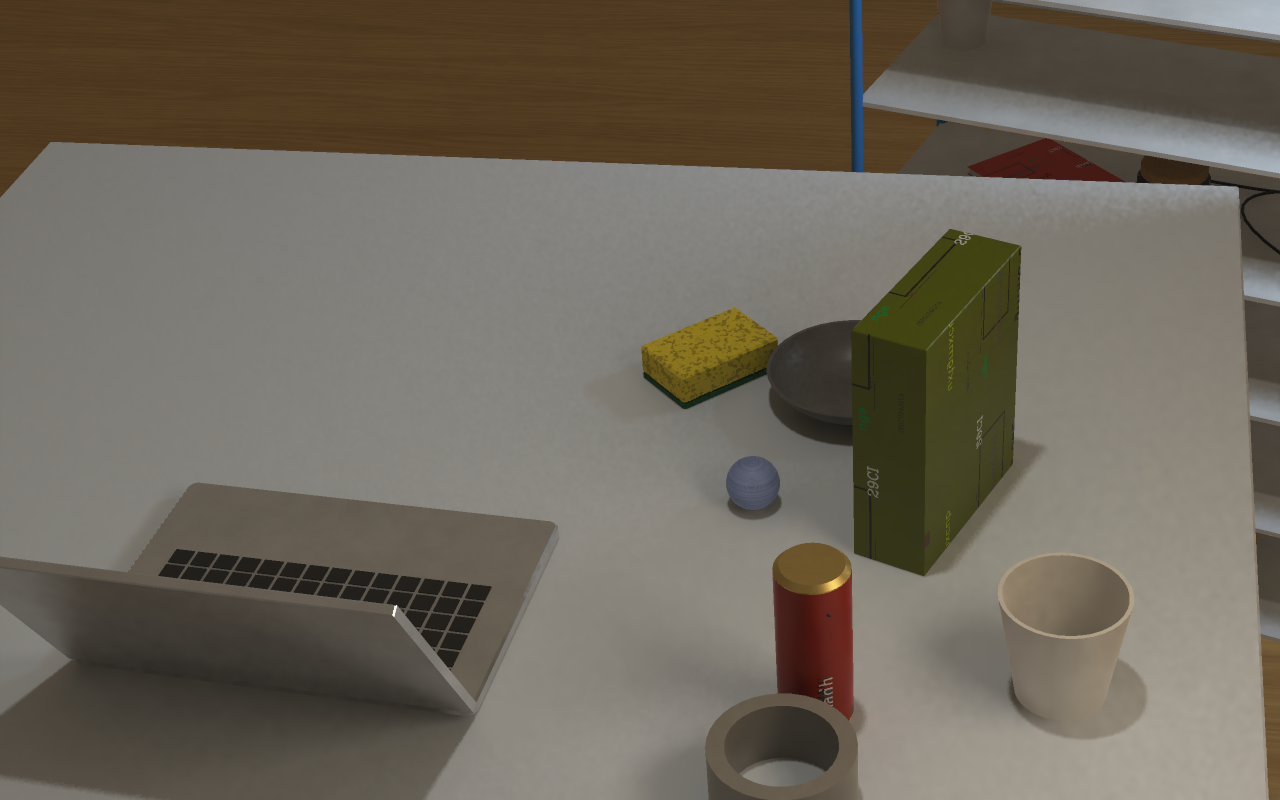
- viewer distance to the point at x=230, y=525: 1.7 metres
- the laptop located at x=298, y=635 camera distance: 1.4 metres
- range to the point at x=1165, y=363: 1.8 metres
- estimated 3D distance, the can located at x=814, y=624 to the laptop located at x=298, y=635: 0.3 metres
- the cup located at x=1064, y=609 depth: 1.5 metres
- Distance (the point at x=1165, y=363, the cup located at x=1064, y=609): 0.4 metres
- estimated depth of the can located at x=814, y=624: 1.4 metres
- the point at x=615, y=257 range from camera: 2.0 metres
